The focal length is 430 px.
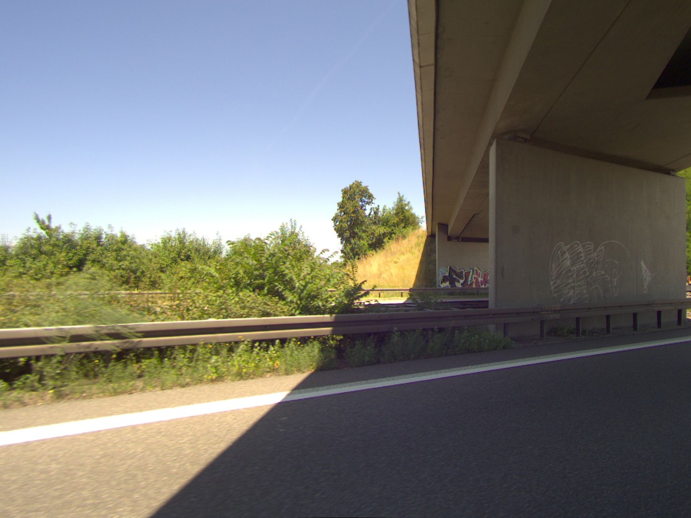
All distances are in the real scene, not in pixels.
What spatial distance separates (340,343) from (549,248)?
6630mm

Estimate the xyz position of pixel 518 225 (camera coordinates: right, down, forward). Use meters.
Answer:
(4.18, -0.78, 10.25)

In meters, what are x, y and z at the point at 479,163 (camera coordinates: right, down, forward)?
(4.32, -2.96, 13.72)

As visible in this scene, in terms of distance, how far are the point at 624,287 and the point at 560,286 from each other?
315cm

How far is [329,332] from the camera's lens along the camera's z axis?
6.80 metres

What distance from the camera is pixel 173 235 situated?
101 ft

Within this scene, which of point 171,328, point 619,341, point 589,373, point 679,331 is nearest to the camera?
point 171,328

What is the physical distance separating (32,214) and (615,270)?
105 feet

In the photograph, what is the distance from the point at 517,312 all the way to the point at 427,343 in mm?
2682

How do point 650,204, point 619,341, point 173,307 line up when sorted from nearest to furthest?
point 173,307
point 619,341
point 650,204

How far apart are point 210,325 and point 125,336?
3.40 feet

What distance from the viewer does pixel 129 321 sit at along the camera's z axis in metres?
5.18

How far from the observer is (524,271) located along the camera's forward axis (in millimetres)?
10334

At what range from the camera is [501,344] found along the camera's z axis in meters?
8.00

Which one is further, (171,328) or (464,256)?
(464,256)

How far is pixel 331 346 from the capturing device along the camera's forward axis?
673cm

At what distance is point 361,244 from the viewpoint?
171ft

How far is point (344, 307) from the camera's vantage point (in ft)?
23.6

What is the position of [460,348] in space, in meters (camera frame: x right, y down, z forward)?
(1.99, 1.49, 7.35)

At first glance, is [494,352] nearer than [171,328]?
No

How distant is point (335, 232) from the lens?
55626 mm

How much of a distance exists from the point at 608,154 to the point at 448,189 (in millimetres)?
10932

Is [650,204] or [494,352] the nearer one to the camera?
[494,352]
